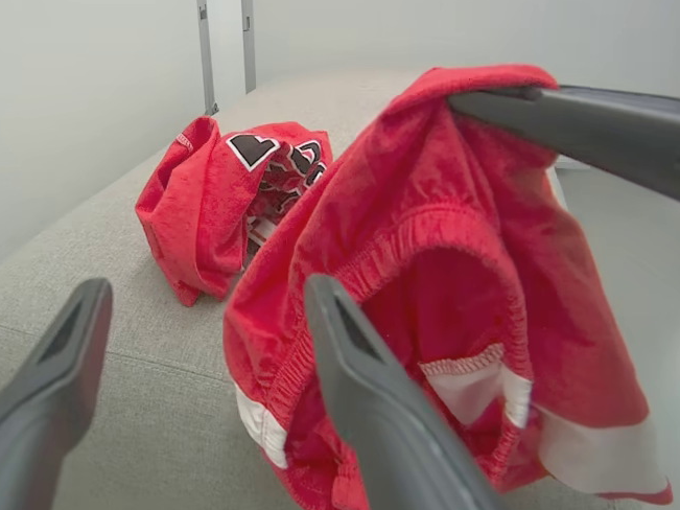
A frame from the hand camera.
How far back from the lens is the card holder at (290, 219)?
card holder not found
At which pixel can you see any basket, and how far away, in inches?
no basket visible
What is the depth value of the garment at (442, 313)?
8.1 inches
